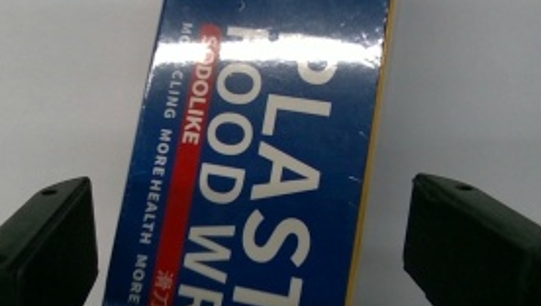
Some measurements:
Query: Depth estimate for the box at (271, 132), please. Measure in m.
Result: approx. 0.101 m
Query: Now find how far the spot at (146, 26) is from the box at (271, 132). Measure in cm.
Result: approx. 8.6 cm
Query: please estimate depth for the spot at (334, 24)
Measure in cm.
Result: approx. 10.6 cm
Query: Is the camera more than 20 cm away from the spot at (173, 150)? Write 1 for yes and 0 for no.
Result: 0
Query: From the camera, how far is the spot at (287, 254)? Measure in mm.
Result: approx. 95 mm
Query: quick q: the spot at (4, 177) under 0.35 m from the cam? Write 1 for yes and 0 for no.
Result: 1
